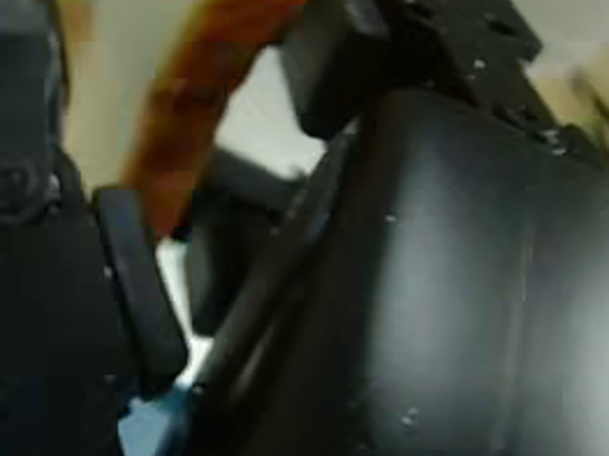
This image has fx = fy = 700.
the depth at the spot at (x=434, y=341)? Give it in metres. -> Roughly 0.064 metres
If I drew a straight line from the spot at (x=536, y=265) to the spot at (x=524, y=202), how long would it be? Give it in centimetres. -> Roughly 0.7 centimetres
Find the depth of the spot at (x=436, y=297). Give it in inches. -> Roughly 2.6 inches
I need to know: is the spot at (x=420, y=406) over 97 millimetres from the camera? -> No
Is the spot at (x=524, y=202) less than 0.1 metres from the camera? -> Yes
